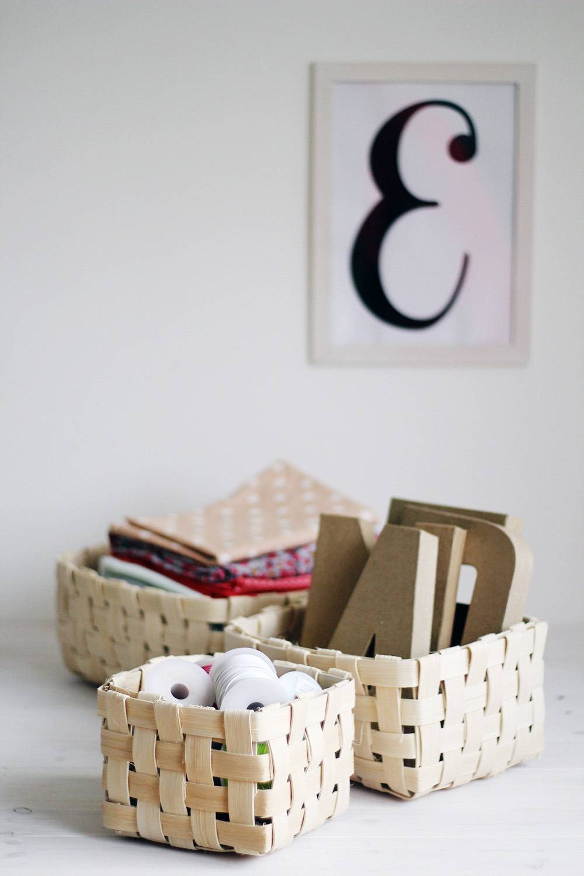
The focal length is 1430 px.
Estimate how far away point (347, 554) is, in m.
1.263
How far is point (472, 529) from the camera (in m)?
1.205
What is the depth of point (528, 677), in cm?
118.6
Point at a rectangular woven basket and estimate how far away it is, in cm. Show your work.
Pixel: (429, 704)
Edges: (224, 646), (542, 730)
Span in pixels = sqrt((542 - 224)^2 + (730 - 646)^2) = 329 px
Actual span ≈ 26.0 cm
Depth = focal length * actual span / span in pixels = 1430 * 26.0 / 329 = 113.0 cm
